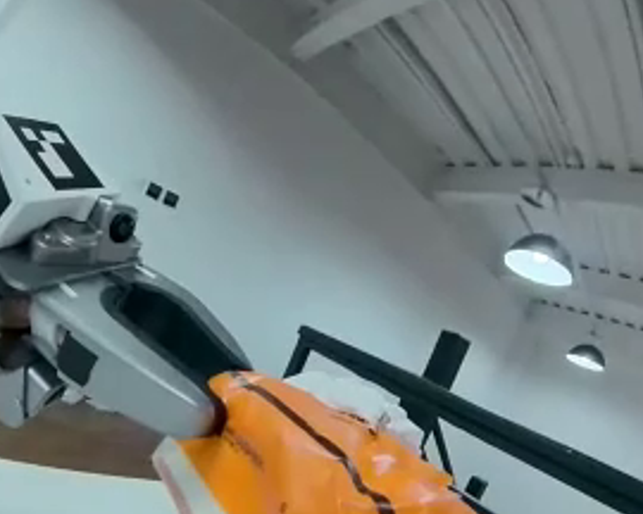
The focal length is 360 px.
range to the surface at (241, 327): 278.8 centimetres
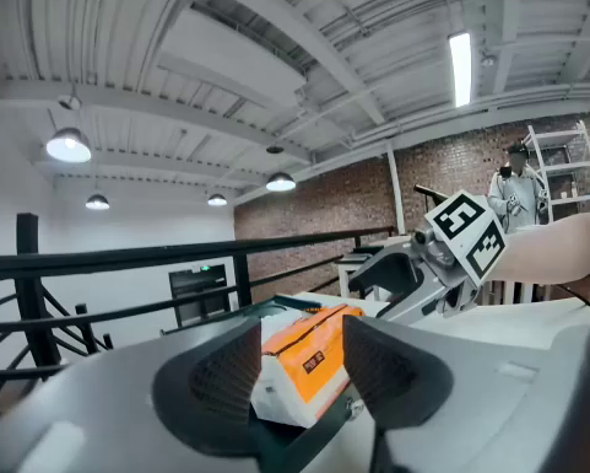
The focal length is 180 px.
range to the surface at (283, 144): 352.3 centimetres
